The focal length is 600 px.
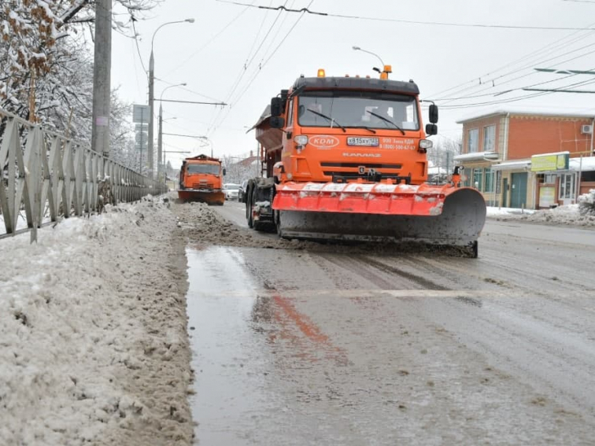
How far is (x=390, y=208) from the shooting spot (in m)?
9.04

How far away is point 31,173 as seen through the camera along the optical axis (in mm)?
6320

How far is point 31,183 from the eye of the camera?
6.24 metres

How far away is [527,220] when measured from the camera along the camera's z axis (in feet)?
92.3

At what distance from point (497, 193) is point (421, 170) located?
3726cm

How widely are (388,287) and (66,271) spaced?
10.9 feet

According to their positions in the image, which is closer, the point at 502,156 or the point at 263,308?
the point at 263,308

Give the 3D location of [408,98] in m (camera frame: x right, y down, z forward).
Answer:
(2.00, -2.25, 10.92)

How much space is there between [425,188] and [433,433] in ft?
21.8

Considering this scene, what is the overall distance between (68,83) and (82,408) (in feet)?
63.4

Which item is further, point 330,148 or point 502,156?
point 502,156

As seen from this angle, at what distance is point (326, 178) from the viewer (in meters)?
10.3

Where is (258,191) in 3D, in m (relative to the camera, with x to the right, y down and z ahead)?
(-0.89, -0.72, 13.86)

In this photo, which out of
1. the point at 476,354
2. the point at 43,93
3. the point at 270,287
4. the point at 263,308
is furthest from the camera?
the point at 43,93

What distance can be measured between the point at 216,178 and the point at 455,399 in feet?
106

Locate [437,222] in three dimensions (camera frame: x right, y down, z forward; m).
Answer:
(2.24, -0.01, 9.67)

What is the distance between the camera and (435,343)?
14.5 ft

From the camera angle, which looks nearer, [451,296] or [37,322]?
[37,322]

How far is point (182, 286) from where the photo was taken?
6363mm

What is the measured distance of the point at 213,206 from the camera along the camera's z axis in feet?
101

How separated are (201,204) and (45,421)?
82.0 feet

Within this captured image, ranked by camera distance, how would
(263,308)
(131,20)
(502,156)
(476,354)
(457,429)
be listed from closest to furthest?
(457,429) → (476,354) → (263,308) → (131,20) → (502,156)

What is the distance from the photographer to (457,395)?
11.1 ft
